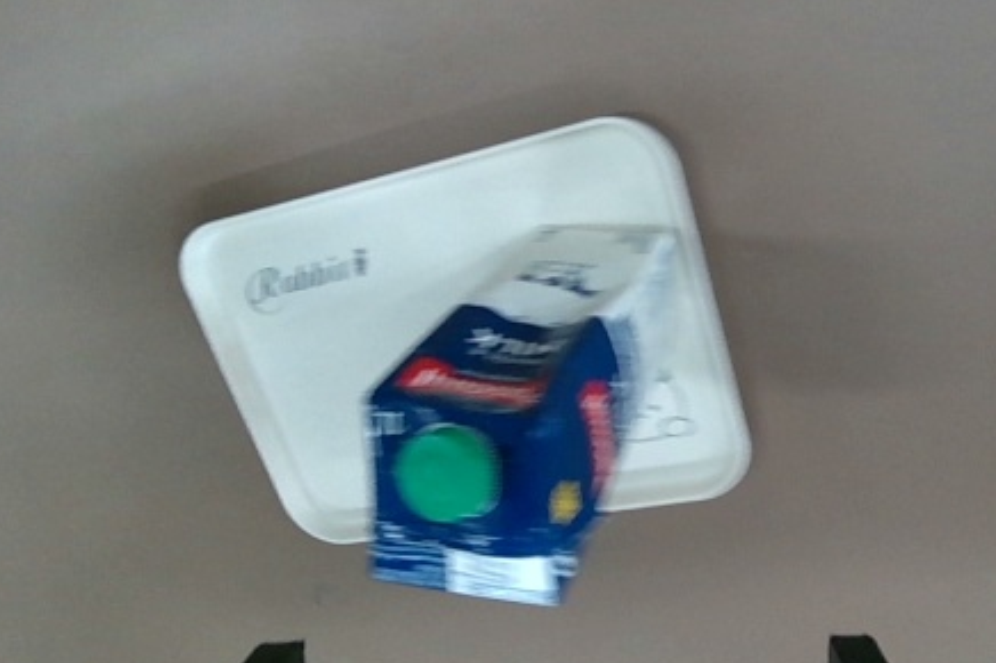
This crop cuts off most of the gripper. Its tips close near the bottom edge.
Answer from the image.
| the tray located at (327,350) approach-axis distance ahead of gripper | 37 centimetres |
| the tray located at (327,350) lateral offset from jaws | Left 16 centimetres |
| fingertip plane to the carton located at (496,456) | 13 centimetres |
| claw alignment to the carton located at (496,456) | Left 3 centimetres; up 0 centimetres |
